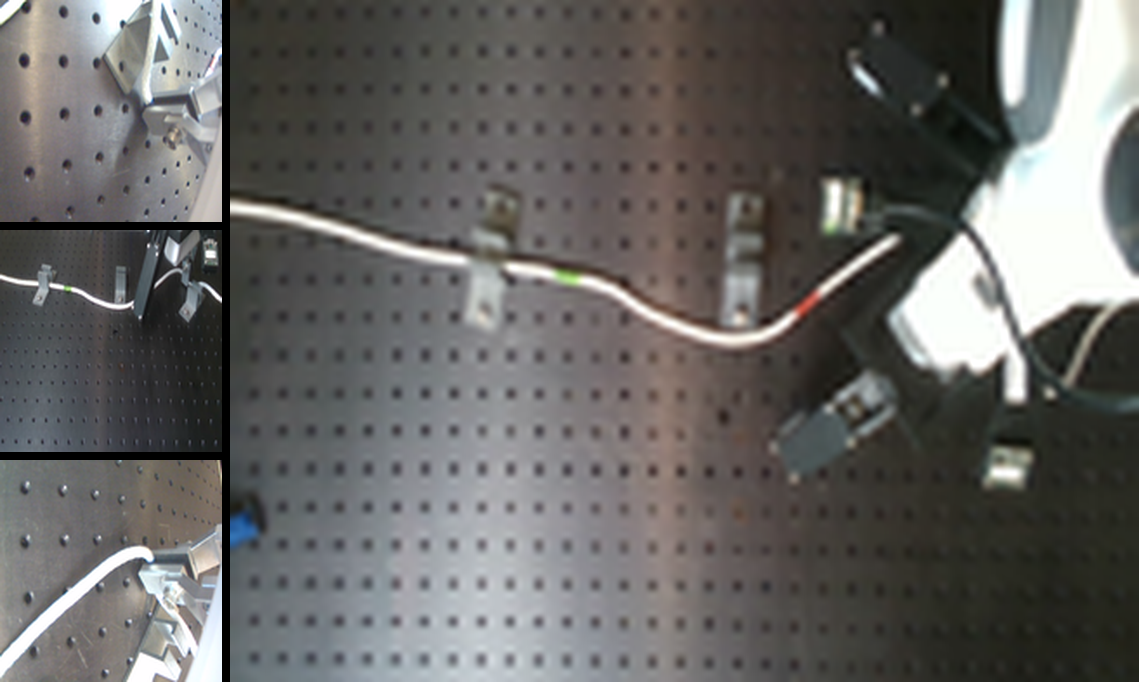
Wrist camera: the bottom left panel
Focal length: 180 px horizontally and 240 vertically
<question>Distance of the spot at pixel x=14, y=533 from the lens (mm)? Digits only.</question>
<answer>90</answer>
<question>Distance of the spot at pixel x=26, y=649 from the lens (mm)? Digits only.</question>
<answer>93</answer>
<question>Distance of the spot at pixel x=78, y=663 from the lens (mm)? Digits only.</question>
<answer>111</answer>
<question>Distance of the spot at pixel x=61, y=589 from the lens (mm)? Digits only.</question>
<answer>106</answer>
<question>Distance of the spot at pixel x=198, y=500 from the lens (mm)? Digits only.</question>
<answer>213</answer>
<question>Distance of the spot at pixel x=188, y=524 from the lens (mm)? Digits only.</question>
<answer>193</answer>
